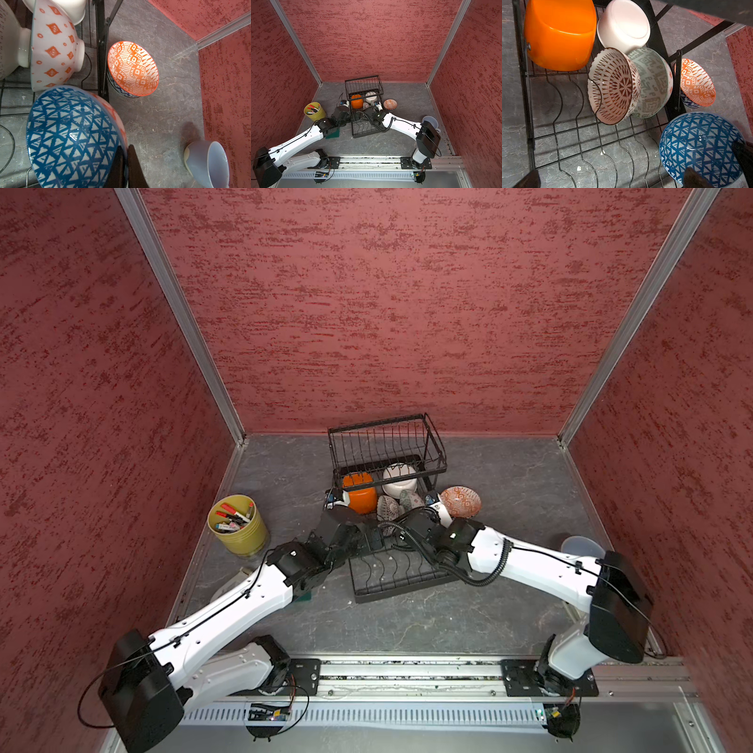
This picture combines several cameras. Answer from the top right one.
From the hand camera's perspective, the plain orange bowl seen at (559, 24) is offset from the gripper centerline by 8 cm up.
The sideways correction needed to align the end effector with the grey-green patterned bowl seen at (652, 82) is 9 cm right.
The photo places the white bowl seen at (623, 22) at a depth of 27 cm.
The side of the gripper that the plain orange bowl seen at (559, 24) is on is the left.
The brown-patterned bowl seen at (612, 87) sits 20 cm from the gripper's fingertips.
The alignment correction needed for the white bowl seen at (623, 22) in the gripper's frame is 3 cm right and 8 cm up.
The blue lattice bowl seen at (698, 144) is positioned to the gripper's right.
